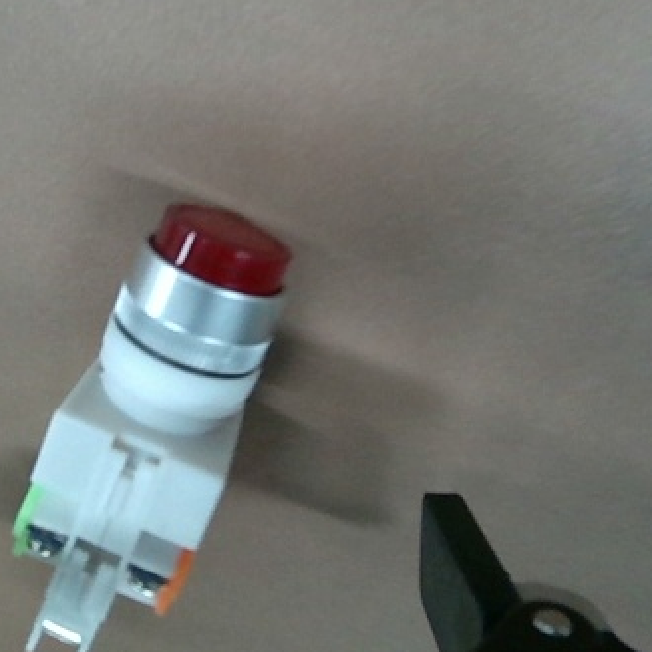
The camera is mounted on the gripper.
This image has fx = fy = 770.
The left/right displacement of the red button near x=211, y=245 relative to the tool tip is 0.5 cm right.
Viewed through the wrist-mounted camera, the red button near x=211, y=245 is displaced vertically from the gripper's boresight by 6.5 cm up.
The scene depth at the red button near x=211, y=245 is 12.6 cm.
